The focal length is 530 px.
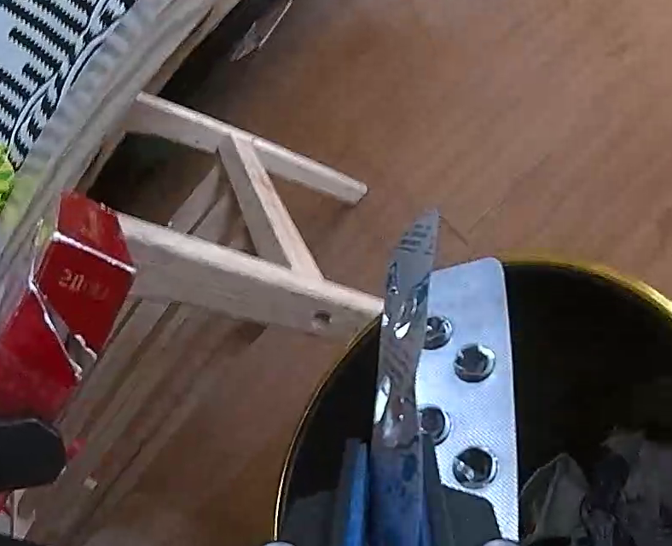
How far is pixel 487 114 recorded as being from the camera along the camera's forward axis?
29.50 inches

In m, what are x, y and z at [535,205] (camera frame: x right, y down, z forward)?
(0.244, -0.088, 0.614)

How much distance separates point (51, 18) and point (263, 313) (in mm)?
1592

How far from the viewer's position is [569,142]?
0.621 m

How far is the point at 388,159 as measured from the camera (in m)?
0.859

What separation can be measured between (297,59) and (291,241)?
106.2cm

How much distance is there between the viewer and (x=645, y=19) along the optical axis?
622mm

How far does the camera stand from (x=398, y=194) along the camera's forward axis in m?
0.801

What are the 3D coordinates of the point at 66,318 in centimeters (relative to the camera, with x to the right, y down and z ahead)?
(-8.1, 1.2, 14.2)

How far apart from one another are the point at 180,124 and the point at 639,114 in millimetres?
566

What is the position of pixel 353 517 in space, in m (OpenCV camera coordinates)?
(0.003, 0.045, 0.090)

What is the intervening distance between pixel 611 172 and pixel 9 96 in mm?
1739

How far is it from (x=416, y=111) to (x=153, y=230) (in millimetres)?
650

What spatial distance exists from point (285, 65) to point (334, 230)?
75.4cm

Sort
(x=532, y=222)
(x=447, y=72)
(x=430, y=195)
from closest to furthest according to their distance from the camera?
(x=532, y=222) < (x=430, y=195) < (x=447, y=72)

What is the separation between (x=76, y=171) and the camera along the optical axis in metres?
0.243

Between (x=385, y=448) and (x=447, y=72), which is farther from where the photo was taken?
(x=447, y=72)

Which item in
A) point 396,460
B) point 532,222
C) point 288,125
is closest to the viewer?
point 396,460

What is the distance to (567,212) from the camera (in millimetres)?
579

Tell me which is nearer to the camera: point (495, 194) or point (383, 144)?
point (495, 194)

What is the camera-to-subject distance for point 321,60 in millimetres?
1240

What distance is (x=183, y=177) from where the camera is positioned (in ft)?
4.970
